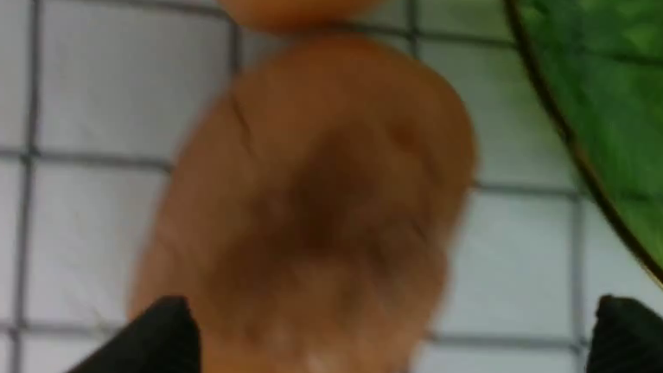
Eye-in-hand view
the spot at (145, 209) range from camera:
19.9 cm
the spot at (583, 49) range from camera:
21.9 cm
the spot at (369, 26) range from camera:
21.2 cm
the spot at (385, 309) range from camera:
14.9 cm
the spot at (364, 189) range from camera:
15.1 cm
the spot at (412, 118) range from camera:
15.8 cm
